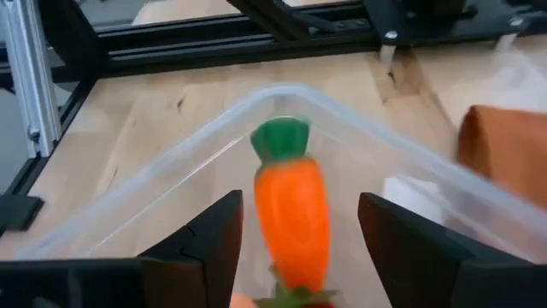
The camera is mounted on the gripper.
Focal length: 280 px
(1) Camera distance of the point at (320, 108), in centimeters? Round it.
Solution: 24
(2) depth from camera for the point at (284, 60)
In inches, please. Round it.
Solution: 11
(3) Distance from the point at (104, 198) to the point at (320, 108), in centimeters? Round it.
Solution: 18
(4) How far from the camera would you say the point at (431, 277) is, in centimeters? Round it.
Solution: 7
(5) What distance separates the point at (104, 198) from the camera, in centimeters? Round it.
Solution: 20
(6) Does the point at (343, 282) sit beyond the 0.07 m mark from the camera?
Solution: Yep
